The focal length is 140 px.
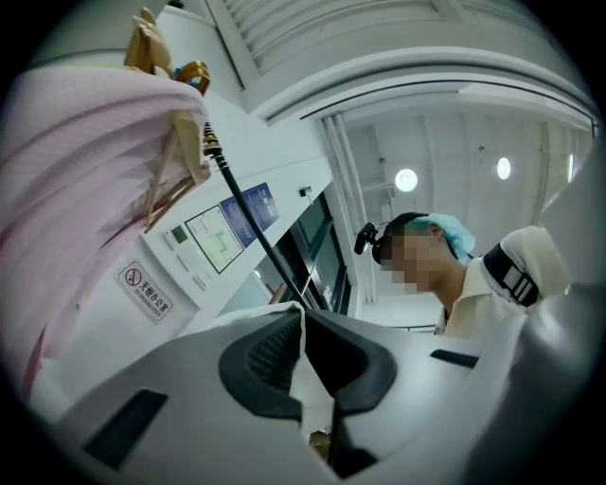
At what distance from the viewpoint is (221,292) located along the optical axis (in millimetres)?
636

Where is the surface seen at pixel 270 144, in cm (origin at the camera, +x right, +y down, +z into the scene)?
(-29.0, -85.8, 114.2)

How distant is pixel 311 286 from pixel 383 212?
114.25 inches

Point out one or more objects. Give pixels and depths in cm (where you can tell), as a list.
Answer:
- rail (264, 240): 43.1 cm
- cloth (305, 384)

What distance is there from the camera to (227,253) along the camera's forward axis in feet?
2.290

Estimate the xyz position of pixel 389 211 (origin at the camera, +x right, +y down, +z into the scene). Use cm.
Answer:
(234.6, -74.7, 348.6)

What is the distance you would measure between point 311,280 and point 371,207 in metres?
2.814

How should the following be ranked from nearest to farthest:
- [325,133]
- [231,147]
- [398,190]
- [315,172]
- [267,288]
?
[231,147] < [267,288] < [315,172] < [325,133] < [398,190]

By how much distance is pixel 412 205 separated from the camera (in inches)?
127.12

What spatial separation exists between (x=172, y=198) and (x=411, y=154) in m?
4.770

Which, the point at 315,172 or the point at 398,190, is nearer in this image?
the point at 315,172

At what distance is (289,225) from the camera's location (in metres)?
1.268

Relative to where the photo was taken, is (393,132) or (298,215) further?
(393,132)

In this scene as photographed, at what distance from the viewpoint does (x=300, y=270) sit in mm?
2006

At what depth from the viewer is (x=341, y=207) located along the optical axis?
329.9 centimetres

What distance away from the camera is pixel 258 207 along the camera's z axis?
36.69 inches

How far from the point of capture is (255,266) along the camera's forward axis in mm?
868

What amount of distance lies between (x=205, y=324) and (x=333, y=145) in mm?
3438
